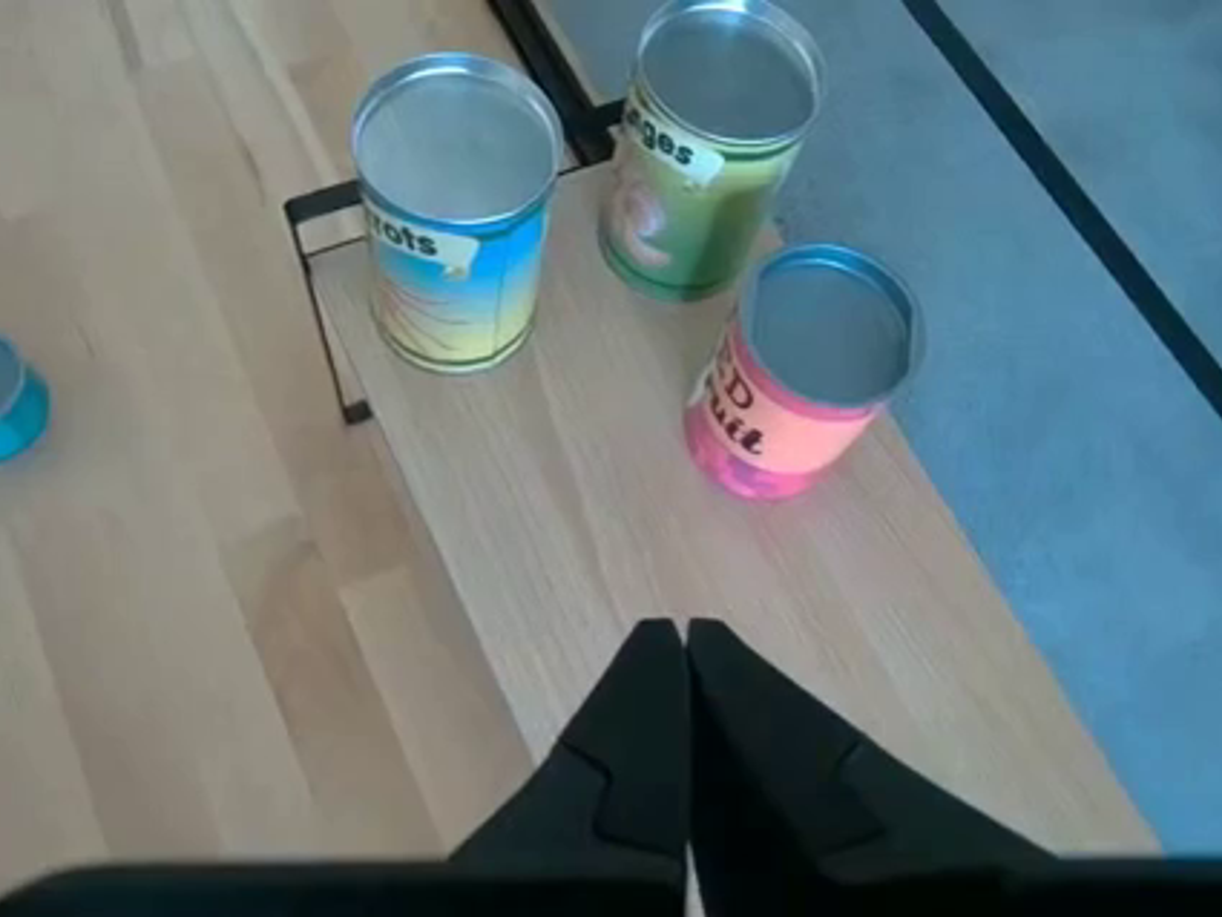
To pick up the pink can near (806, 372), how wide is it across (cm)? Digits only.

5.6

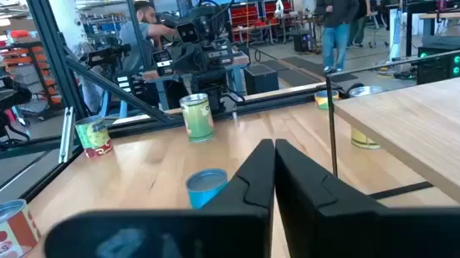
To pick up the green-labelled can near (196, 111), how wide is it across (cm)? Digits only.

5.9

